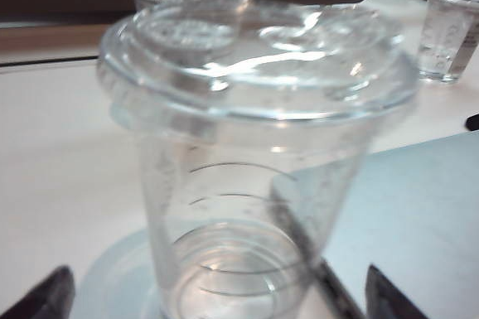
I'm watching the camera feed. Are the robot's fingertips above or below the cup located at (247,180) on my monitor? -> Below.
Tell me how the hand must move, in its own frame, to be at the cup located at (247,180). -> Right: 0.2cm, down: 9.8cm, forward: 17.5cm.
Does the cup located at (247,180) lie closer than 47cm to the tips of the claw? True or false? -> True.
